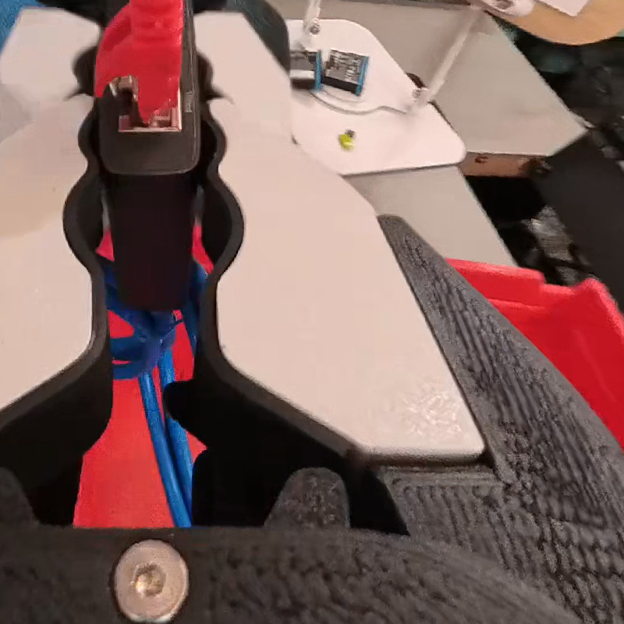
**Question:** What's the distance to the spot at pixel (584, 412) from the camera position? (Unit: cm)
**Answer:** 8.1

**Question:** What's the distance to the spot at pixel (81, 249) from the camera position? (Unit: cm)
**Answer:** 8.9

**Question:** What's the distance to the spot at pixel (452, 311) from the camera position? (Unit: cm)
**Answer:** 8.8

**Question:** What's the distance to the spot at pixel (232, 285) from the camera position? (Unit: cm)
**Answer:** 8.4

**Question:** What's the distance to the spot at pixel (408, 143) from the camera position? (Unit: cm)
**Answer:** 59.7

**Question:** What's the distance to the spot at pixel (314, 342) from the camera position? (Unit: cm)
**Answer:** 8.0

